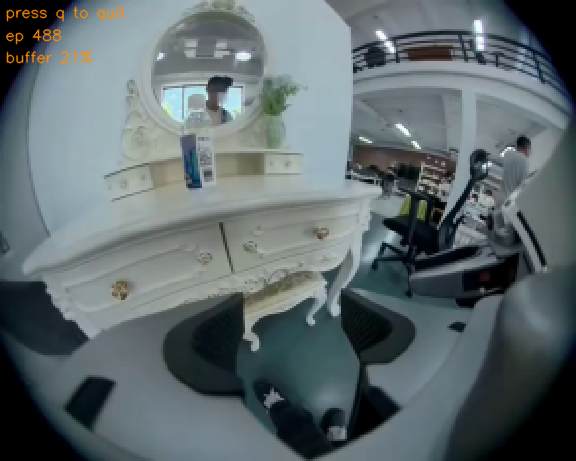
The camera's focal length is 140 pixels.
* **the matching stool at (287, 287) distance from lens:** 456 mm.
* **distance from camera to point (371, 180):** 4745 mm.
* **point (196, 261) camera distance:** 206 mm.
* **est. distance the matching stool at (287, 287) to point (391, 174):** 5890 mm.
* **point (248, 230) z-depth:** 237 mm.
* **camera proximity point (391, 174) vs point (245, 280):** Point (245, 280).
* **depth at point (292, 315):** 739 mm.
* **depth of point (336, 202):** 291 mm.
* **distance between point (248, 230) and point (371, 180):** 5961 mm.
